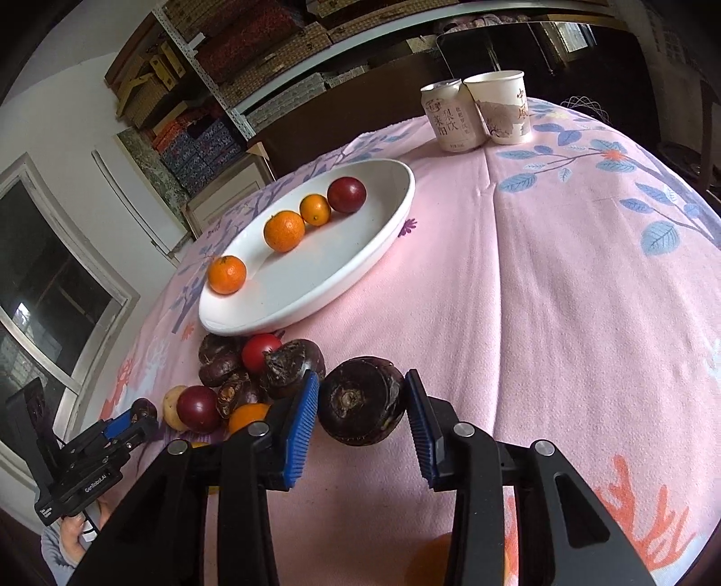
If a box is put right beside the dark red fruit located at (346, 192) on its right-hand side in the picture, is it horizontally closer to the paper cup located at (499, 92) than the dark red fruit located at (346, 192) is? Yes.
To keep the paper cup located at (499, 92) in view, which half of the photo should you cover, the left or right? Left.
